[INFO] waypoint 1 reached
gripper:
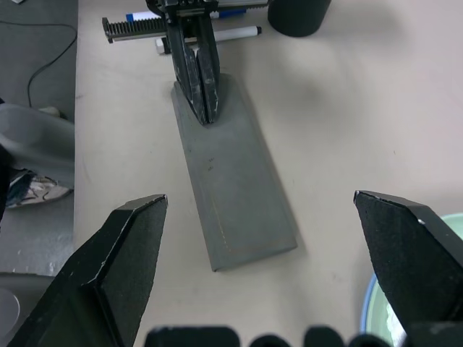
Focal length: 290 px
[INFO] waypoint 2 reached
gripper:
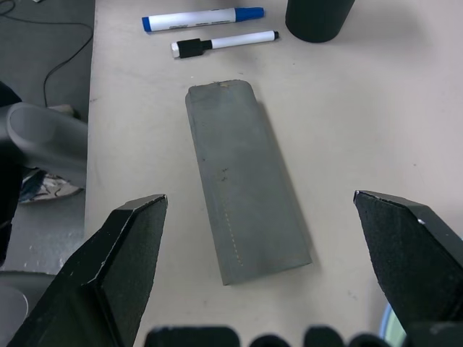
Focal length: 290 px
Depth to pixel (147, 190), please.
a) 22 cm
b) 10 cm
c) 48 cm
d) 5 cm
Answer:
a
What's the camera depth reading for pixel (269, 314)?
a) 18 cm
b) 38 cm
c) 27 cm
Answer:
a
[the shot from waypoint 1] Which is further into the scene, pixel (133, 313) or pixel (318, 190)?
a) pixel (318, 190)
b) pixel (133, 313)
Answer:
a
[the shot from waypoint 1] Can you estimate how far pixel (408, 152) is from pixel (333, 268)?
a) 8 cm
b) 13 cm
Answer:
b
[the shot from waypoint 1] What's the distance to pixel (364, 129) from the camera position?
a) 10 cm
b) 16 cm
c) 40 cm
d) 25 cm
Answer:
d
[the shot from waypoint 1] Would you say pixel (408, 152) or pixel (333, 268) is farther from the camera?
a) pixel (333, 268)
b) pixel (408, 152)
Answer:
b
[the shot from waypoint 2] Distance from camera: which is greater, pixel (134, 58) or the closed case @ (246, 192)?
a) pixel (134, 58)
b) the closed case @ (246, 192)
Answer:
a
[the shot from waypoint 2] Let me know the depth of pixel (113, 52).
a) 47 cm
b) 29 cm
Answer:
b
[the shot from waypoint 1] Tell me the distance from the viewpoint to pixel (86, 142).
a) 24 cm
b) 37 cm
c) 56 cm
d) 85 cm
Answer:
a
